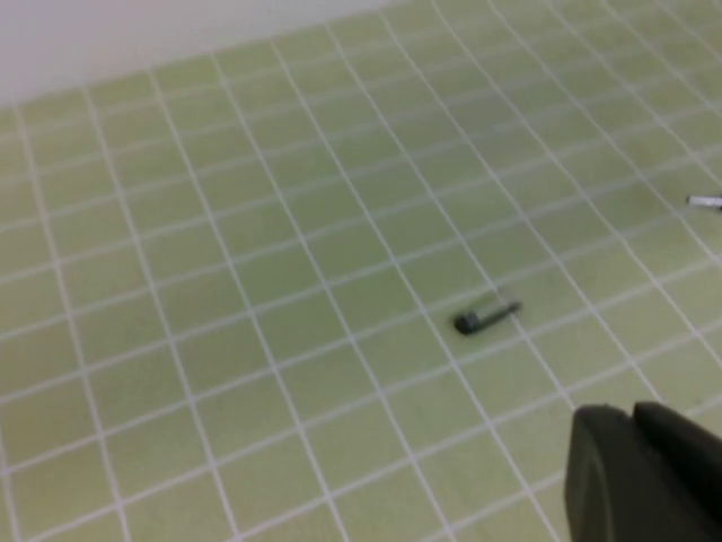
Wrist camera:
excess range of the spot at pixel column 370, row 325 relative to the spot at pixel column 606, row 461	311mm
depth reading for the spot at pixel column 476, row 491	355mm
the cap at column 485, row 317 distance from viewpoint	404mm
